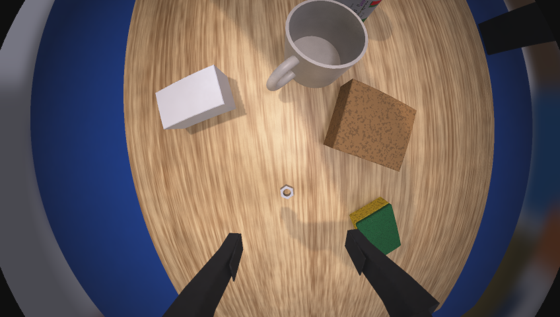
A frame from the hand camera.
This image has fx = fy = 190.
how far is the nut @ (289, 194) from the mug @ (321, 42) in real life -> ~8.2 inches.
how far is the sponge @ (378, 224) from the box @ (370, 125) in real life -> ~5.4 inches.
how far is the spot at pixel (432, 233) from the spot at pixel (266, 12) in real life -> ~19.0 inches.
how far is the spot at pixel (268, 67) from the spot at pixel (255, 16) in real life -> ~3.3 inches.
how far is the spot at pixel (113, 150) from the spot at pixel (240, 130) in real life -> ~61.3 inches.
What's the distance to the spot at pixel (251, 170) from the camera position? -> ~9.6 inches.
Is the box @ (370, 125) less than 4 inches from the camera? -> Nope.
From the camera, how far is the mug @ (321, 42)? -> ~8.3 inches.
